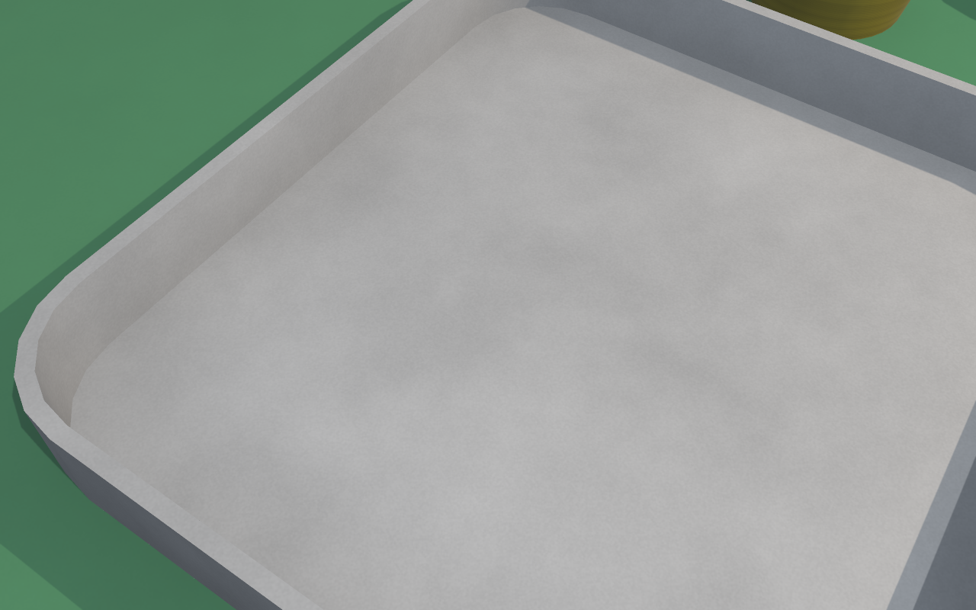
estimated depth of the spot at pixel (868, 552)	0.236 metres
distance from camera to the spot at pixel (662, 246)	0.297 metres
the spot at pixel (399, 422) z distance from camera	0.256 metres
